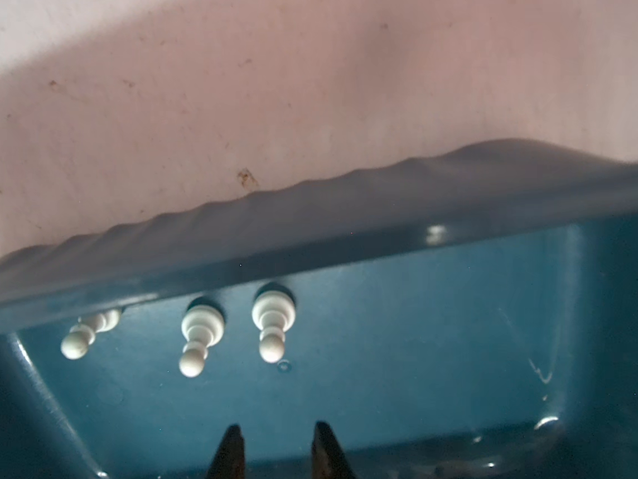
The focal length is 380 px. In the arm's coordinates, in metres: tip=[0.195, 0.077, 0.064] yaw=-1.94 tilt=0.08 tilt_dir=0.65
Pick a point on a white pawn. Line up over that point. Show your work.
White pawn: pixel (272, 309)
Going straight down, the gripper lands at: (274, 357)
Offset right in the picture ≈ -0.001 m
Offset up in the picture ≈ 0.006 m
Picture right, in the arm's axes = (cos(yaw), sin(yaw)) = (cos(-1.94), sin(-1.94)) = (-0.361, -0.933)
Picture up, in the arm's axes = (-sin(yaw), cos(yaw)) = (0.933, -0.361)
Move = offset right × picture right + offset up × picture up = -0.001 × (-0.361, -0.933) + 0.006 × (0.933, -0.361) = (0.006, -0.001) m
Target = tip + move = (0.195, 0.077) + (0.006, -0.001) = (0.201, 0.076) m
Length of the move = √(0.006² + (-0.001)²) = 0.006 m
Lined up before the move (within 0.02 m)? 0.006 < 0.02, so yes
